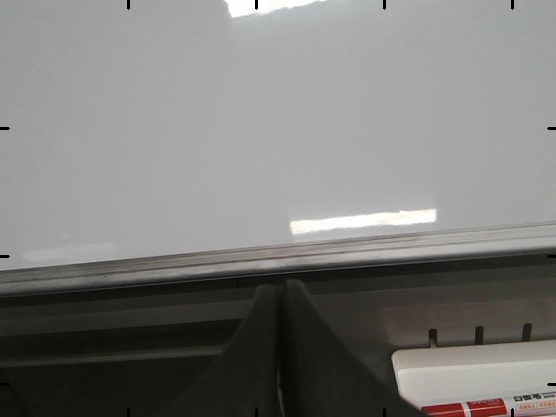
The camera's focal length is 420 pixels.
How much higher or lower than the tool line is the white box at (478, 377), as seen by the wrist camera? 20 centimeters down
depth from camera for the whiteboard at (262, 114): about 32 centimeters
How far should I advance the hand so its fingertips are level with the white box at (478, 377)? about 19 centimeters
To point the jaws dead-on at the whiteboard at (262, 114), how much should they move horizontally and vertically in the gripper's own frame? 1 centimeter to the left and 2 centimeters up
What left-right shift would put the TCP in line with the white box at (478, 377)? 17 centimeters to the right
